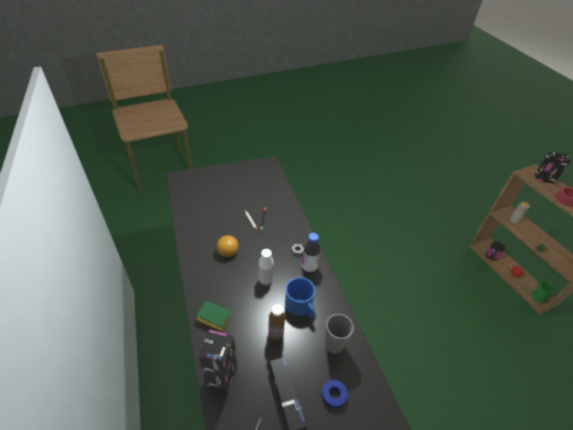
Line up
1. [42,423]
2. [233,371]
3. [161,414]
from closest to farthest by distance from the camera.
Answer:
1. [42,423]
2. [233,371]
3. [161,414]

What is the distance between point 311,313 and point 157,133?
1.836 meters

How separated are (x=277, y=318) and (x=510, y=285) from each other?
6.207 ft

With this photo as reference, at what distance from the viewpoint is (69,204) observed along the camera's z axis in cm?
127.7

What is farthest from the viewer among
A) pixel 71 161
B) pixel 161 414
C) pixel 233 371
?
pixel 161 414

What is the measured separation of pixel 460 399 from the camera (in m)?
1.844

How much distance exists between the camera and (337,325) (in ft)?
3.684

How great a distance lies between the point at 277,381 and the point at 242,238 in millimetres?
558

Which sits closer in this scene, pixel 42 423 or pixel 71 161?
pixel 42 423

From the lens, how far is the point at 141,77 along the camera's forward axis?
2628 millimetres

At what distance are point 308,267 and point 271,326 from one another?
0.902 ft

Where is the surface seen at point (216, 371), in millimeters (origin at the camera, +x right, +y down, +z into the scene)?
(-177, 393, 957)

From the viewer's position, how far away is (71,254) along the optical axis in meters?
1.196

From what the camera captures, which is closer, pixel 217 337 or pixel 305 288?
pixel 217 337

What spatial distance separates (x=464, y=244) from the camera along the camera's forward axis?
8.422 feet

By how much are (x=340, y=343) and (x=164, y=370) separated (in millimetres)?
1177

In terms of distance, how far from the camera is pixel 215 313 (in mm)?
1168

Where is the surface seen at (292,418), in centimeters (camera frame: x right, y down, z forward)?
(1.5, 51.3, 95.8)

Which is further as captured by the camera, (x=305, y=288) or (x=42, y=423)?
(x=305, y=288)

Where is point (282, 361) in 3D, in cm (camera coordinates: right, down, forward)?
(-1.1, 40.9, 106.1)

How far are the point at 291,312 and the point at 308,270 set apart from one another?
167 mm

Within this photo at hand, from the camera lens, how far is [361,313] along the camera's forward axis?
215.5cm

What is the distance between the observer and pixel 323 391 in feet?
3.378
